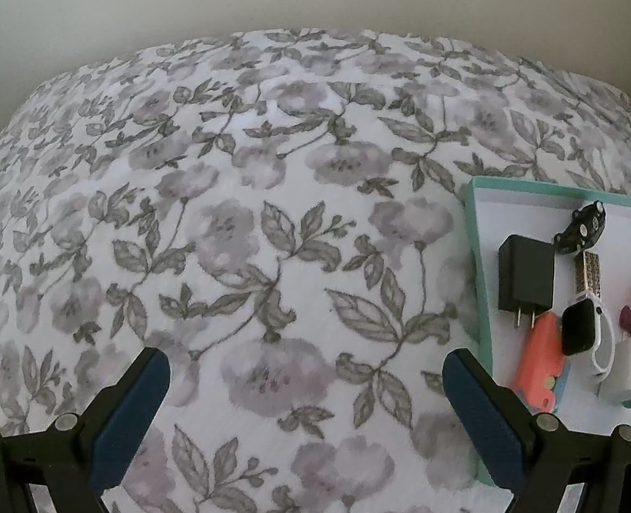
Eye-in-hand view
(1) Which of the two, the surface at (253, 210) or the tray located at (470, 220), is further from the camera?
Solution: The surface at (253, 210).
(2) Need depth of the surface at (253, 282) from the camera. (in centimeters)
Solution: 25.7cm.
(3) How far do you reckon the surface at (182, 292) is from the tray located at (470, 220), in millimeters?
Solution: 240mm.
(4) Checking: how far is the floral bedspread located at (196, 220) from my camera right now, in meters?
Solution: 0.289m.
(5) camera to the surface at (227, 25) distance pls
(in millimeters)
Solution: 471mm.
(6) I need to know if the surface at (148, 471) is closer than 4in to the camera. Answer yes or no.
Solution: No.
